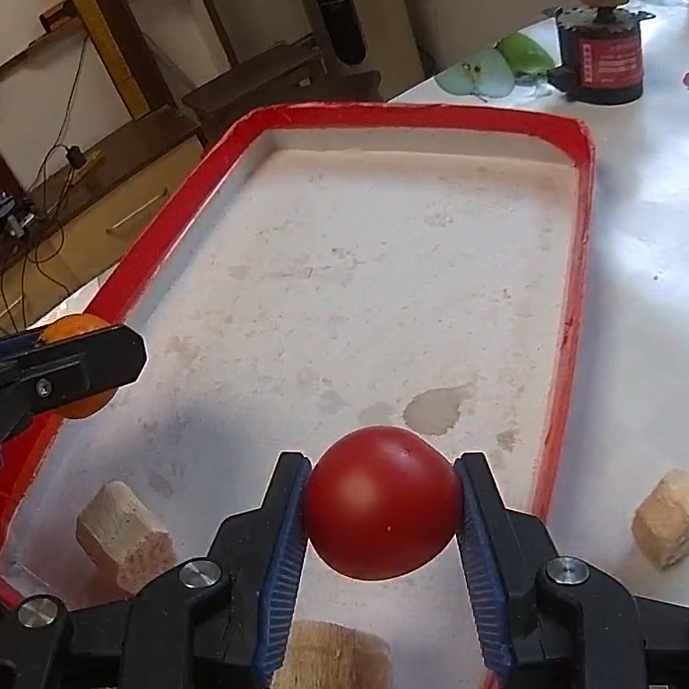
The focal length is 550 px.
From the red tomato at (381, 495), how far is the green fruit at (521, 51)? Reply in plain English. The real-world distance between the red tomato at (381, 495) and the green fruit at (521, 51) is approximately 367 millimeters.
The green fruit at (521, 51) or the red tomato at (381, 495), farther from camera? Reply in plain English. For the green fruit at (521, 51) versus the red tomato at (381, 495), the deeper object is the green fruit.
What distance is the red-rimmed white tray from the camera at? Reply in plain English. The photo places the red-rimmed white tray at a depth of 259 millimeters.
What's the grasp width for the red tomato at (381, 495)? Reply in plain English. A gripper closing on the red tomato at (381, 495) needs an opening of about 32 millimeters.
